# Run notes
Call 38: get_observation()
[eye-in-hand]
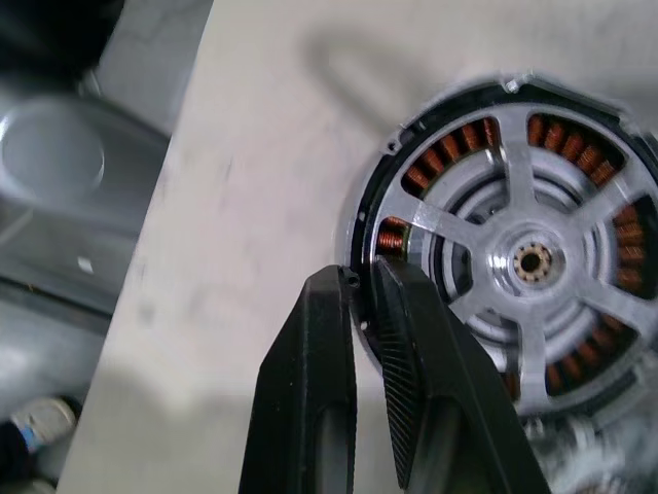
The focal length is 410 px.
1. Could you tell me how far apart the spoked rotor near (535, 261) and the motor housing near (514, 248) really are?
They're about 0.6 centimeters apart.
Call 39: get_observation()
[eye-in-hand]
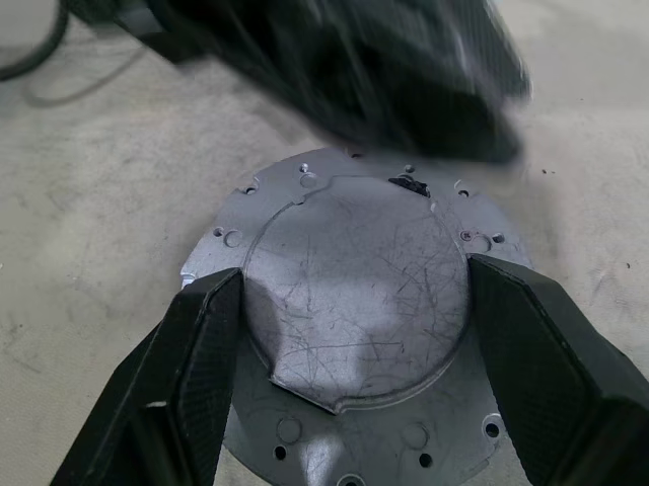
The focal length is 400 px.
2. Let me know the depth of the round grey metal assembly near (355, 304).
9.7 centimeters.
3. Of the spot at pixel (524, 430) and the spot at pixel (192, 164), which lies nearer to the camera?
The spot at pixel (524, 430) sits closer.
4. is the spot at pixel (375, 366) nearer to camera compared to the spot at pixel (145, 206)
Yes
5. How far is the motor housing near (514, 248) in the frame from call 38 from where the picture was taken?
About 9.6 centimeters.
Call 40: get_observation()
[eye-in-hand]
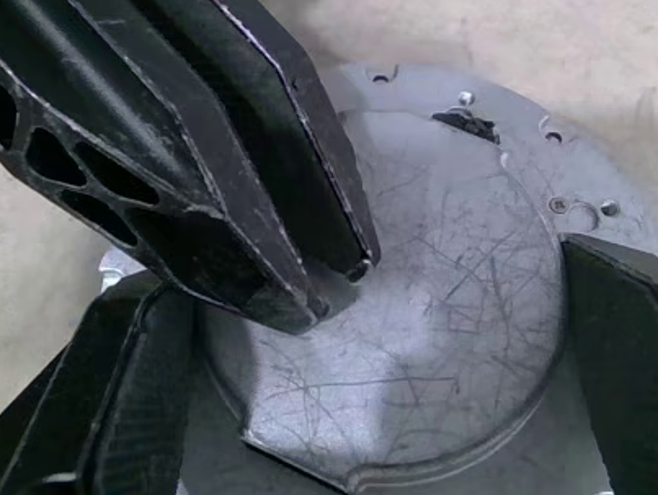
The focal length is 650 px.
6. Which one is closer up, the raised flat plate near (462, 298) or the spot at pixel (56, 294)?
The closer one is the raised flat plate near (462, 298).
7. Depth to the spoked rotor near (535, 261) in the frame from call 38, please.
About 9.7 centimeters from the camera.
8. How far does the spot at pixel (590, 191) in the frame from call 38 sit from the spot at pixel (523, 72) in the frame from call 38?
roughly 3.6 centimeters
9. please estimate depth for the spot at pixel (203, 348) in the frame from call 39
It's about 7.1 centimeters away.
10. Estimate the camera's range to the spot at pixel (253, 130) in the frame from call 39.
Its depth is about 15.6 centimeters.
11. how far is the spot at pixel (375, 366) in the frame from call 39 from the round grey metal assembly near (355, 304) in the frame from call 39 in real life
About 1.5 centimeters.
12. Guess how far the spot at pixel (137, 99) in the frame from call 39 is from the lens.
It's 16.7 centimeters away.
